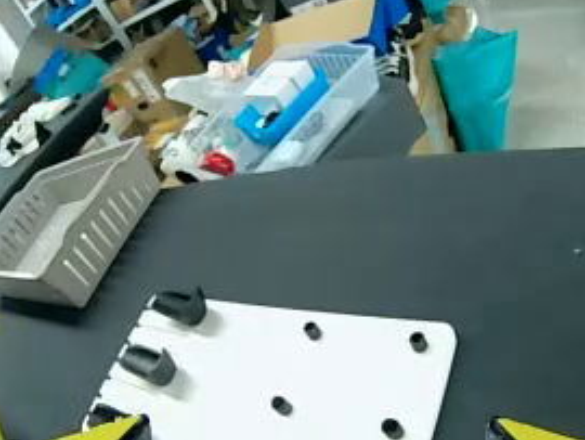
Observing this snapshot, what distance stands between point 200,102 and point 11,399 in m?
0.739

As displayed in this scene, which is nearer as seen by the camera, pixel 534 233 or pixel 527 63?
pixel 534 233

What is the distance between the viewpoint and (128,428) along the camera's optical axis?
0.091m

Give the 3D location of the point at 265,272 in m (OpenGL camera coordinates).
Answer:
(-0.025, -0.047, -0.409)

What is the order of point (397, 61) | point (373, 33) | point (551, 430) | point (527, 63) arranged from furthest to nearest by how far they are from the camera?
1. point (527, 63)
2. point (397, 61)
3. point (373, 33)
4. point (551, 430)

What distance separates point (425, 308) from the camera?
308 mm

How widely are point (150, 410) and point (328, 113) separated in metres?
0.552

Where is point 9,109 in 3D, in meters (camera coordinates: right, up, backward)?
(-2.450, 0.997, -3.344)

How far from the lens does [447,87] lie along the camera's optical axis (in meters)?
1.232

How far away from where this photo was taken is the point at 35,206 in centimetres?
76.3

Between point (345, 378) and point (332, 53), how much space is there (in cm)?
68.2

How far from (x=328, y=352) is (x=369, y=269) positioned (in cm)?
8.0

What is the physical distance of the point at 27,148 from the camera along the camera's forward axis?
1.339 metres

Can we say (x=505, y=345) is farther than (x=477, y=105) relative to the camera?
No

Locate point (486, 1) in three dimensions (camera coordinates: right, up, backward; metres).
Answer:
(1.201, 1.422, -2.487)

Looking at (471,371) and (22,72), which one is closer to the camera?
(471,371)

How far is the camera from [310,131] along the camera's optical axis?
2.406 feet

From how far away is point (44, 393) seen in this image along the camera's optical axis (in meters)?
0.432

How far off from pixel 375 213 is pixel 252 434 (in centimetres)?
21.6

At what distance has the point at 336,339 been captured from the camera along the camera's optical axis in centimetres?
31.3

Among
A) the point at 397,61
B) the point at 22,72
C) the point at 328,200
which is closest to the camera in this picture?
the point at 328,200

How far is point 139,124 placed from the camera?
2.864 m

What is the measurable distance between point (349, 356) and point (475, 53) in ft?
3.756
